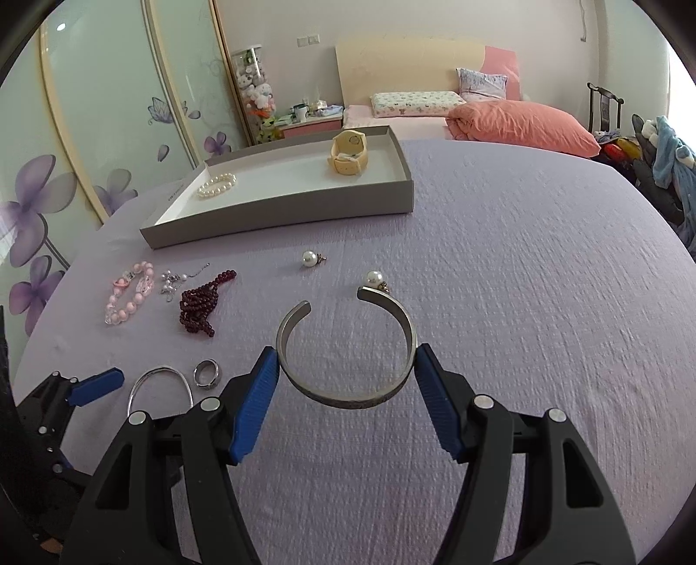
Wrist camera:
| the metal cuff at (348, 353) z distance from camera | 0.159 meters |
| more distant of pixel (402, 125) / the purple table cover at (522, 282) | Pixel (402, 125) |
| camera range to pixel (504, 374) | 0.131 meters |
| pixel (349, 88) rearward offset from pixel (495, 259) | 1.493 meters |
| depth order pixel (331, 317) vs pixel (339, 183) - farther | Pixel (339, 183) |
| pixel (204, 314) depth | 0.189 meters |
